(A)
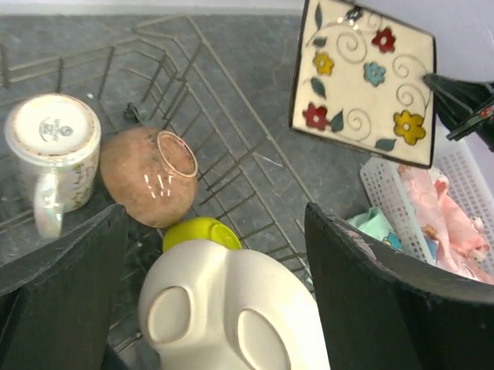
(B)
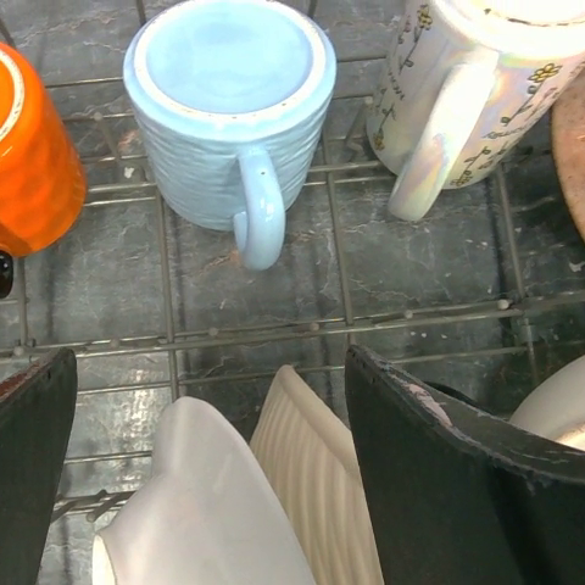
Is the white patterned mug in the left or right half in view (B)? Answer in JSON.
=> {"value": "right"}
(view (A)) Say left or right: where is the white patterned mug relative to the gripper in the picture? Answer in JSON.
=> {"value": "left"}
